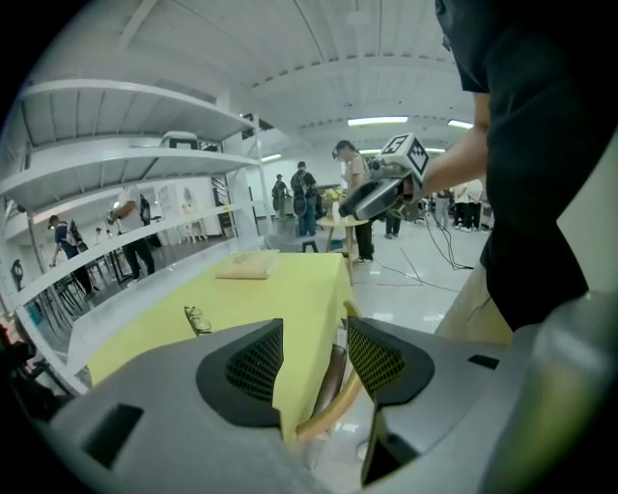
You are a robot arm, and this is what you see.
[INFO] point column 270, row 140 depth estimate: 12.1 ft
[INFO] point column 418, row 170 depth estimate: 0.7 ft
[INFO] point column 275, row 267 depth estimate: 1.8 ft
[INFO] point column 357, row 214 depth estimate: 0.7 ft
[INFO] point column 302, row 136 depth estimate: 11.1 ft
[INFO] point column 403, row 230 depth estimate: 10.9 ft
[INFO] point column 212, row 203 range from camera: 10.2 ft
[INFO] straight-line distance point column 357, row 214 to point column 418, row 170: 0.5 ft
